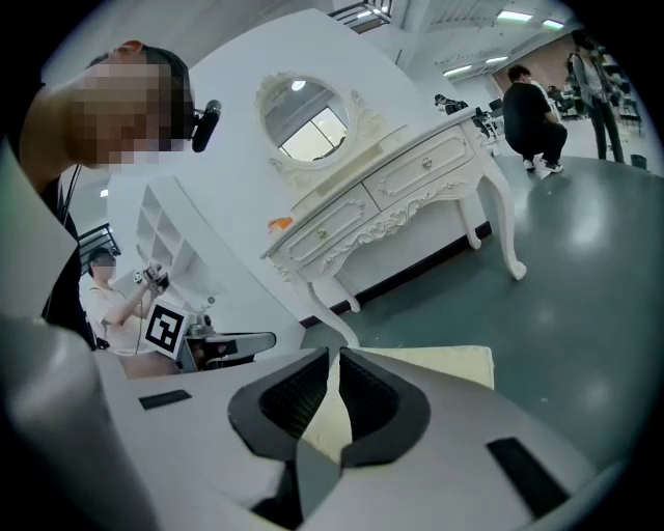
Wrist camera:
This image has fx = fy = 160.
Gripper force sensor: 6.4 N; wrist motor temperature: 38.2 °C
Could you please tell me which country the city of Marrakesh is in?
Morocco
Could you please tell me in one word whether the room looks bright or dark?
Bright
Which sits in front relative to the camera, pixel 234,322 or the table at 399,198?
The table at 399,198 is closest.
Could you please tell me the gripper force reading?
6.4 N
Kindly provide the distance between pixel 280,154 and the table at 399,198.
Roughly 74.1 centimetres in a straight line.
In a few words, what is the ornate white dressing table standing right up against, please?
A white wall
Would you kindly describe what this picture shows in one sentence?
A wide-angle view past a black gripper shows an ornate white dressing table with a round mirror in a room with a green floor and several people.
